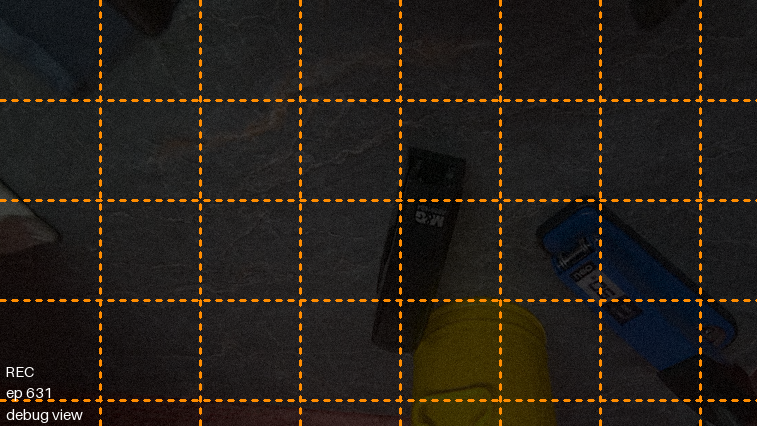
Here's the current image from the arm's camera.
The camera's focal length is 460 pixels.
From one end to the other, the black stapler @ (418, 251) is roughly one hundred three millimetres.
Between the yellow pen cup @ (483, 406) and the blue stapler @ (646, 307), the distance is ninety-four millimetres.
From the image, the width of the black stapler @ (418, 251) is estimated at thirty millimetres.
